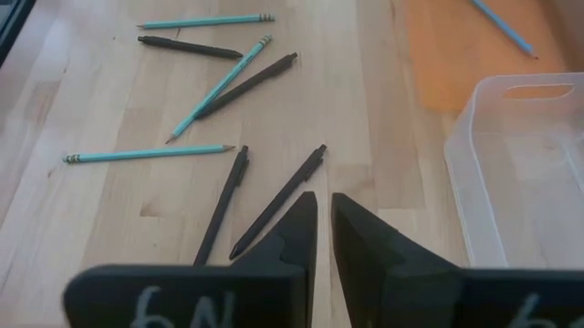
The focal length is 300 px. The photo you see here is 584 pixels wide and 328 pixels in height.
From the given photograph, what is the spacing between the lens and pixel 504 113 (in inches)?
11.97

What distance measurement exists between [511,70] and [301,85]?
25.0cm

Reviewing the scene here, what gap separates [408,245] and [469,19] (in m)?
0.432

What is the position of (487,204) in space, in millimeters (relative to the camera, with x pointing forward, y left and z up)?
(230, -154, -32)

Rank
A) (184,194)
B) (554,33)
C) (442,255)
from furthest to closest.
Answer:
(554,33), (184,194), (442,255)

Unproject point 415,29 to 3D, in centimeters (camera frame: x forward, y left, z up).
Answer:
(38.1, -16.2, 17.4)

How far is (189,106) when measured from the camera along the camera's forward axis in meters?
0.346

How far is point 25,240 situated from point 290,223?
339 mm

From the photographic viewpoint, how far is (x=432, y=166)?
0.998 feet

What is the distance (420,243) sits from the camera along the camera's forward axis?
273 mm

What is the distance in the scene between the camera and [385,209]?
0.288m

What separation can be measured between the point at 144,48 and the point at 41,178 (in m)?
0.198

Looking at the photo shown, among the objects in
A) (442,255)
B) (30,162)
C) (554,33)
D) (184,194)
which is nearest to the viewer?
(442,255)

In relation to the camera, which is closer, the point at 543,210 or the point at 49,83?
the point at 543,210

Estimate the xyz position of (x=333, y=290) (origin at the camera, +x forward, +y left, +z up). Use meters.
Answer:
(0.260, -0.037, -0.112)

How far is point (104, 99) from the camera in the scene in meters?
0.356

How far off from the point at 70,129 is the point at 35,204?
0.295 ft

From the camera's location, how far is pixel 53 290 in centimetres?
26.7

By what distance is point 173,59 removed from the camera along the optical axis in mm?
378

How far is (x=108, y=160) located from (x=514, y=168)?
42.6cm

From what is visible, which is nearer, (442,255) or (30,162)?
(442,255)

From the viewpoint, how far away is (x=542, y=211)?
0.912ft

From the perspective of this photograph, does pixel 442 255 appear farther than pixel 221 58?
No
